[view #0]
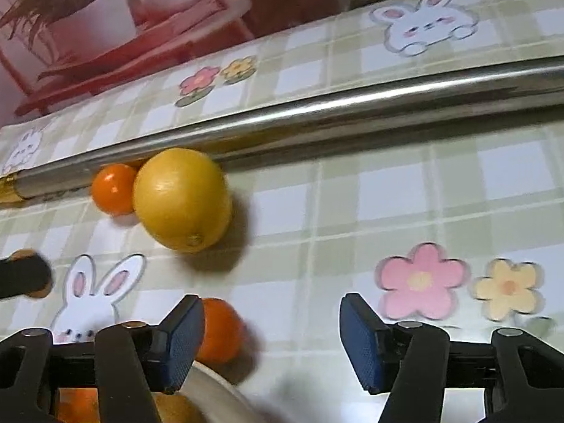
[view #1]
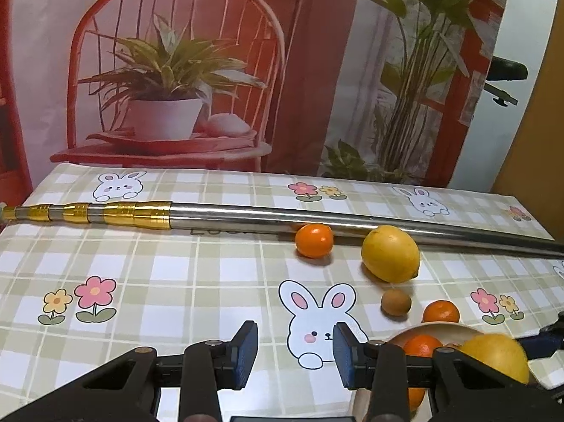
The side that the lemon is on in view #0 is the left.
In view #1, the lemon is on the right.
